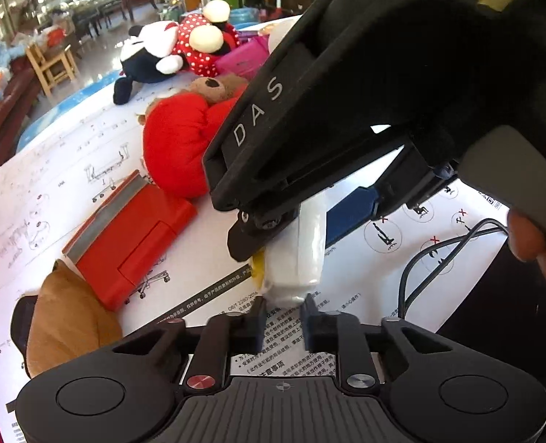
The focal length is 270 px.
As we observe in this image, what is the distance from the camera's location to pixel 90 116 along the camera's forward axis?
32.3 centimetres

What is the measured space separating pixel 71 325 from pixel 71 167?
0.216 meters

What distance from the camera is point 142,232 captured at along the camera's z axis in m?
0.188

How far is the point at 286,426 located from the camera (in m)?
0.043

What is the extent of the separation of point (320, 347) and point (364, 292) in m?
0.088

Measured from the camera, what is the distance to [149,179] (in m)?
0.226

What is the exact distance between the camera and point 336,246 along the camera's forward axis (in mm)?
188

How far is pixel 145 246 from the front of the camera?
0.181 m

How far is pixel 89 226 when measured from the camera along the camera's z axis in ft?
0.627

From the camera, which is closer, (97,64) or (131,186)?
(131,186)

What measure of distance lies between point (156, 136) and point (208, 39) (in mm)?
181

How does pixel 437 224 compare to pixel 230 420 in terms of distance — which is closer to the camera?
pixel 230 420

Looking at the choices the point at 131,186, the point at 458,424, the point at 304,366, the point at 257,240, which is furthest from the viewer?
the point at 131,186

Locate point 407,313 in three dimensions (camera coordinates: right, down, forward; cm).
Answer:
(8.8, 6.0, 15.7)

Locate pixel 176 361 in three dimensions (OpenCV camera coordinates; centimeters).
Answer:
(-3.1, 4.3, 7.4)

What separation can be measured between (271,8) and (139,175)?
7.767 feet

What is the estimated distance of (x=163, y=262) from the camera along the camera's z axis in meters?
0.187

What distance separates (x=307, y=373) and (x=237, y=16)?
6.357ft

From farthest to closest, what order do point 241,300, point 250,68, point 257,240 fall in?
point 250,68
point 241,300
point 257,240

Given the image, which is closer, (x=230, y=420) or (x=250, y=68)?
(x=230, y=420)

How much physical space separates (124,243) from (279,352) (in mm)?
137

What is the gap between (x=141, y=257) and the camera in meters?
0.175

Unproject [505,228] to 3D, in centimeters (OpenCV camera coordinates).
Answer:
(21.6, 0.2, 18.6)
